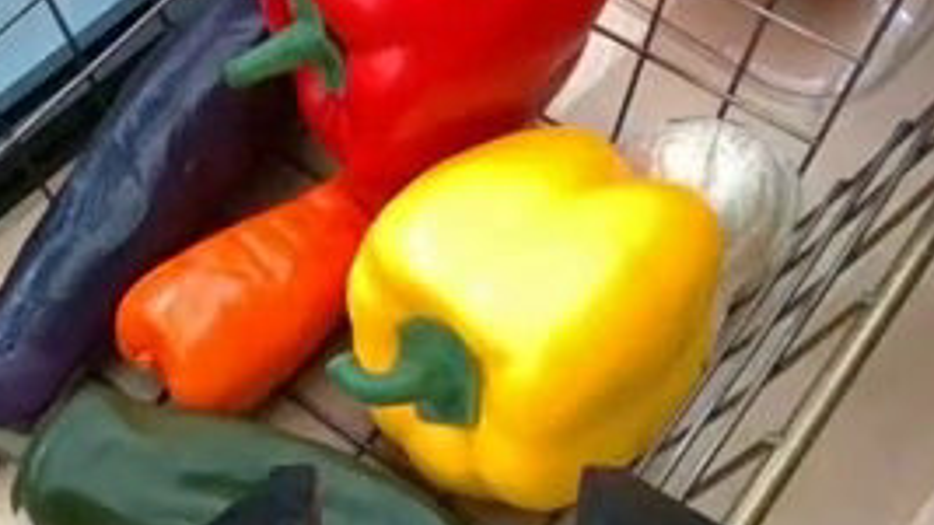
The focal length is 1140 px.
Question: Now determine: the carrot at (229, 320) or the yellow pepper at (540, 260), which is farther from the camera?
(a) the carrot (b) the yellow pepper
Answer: a

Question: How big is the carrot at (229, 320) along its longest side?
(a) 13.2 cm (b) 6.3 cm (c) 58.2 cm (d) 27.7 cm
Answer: b

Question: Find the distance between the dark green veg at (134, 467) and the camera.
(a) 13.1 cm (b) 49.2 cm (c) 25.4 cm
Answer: c

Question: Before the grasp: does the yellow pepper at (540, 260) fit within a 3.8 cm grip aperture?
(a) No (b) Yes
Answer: a

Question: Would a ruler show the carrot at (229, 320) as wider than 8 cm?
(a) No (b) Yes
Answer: a

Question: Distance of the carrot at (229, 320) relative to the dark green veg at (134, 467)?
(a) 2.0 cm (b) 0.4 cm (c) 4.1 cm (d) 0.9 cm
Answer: c

